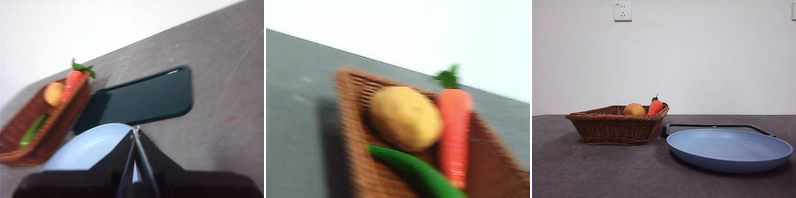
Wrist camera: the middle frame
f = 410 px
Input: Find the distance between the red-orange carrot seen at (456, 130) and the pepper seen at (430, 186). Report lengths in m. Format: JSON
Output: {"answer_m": 0.108}
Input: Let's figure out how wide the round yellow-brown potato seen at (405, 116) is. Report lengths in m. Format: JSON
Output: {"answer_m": 0.087}
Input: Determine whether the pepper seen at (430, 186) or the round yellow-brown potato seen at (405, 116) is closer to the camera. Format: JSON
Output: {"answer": "pepper"}
